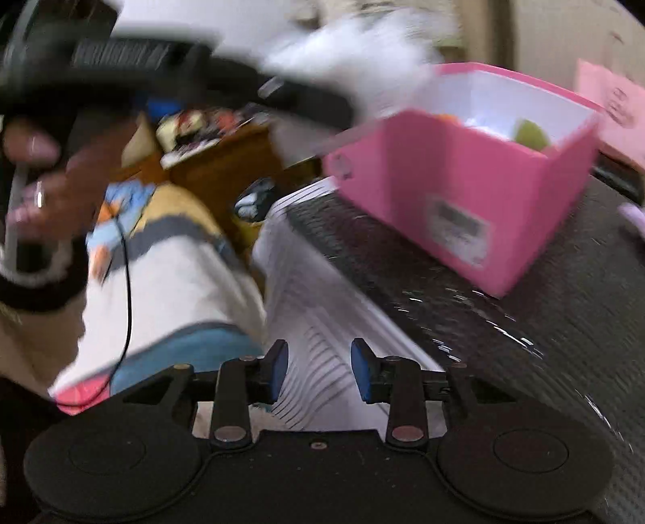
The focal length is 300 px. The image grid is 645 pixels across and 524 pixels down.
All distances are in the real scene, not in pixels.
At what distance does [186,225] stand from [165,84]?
0.82m

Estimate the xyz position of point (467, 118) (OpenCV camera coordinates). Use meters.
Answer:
(0.225, -0.243, 0.363)

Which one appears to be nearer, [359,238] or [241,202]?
[359,238]

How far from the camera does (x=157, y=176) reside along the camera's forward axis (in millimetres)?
986

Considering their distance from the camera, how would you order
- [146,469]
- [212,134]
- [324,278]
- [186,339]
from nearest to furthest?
[146,469]
[324,278]
[186,339]
[212,134]

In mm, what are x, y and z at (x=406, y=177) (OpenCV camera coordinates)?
(62, -72, 196)

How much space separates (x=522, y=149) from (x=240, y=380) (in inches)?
6.05

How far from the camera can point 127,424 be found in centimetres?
5.3

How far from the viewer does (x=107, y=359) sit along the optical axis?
0.48m

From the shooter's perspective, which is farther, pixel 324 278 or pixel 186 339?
pixel 186 339

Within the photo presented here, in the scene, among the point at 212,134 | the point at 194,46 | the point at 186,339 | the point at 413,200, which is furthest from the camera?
the point at 212,134

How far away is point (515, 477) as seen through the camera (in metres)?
0.04

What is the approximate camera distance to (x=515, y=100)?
28.9 centimetres

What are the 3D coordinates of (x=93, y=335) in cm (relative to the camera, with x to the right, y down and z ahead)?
(-50.7, 12.5, 53.3)

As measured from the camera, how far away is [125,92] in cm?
6.7

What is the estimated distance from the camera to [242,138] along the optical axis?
1021 mm

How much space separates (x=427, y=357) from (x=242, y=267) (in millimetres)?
831

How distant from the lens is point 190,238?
0.77 meters

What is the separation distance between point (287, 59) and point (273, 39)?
4.924 ft

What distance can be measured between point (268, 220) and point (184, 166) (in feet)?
2.84

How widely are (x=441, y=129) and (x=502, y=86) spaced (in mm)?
299

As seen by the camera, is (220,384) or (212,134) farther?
(212,134)

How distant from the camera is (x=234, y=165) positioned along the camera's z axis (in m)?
1.07
